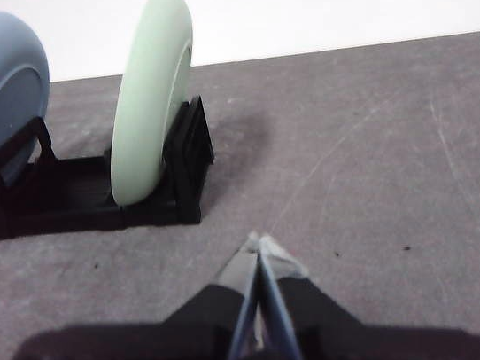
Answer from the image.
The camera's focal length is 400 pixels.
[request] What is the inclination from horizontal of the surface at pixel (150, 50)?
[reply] 66 degrees
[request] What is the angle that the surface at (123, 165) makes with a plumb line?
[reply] 20 degrees
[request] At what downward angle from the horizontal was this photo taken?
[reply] 33 degrees
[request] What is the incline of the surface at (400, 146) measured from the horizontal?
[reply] 0 degrees
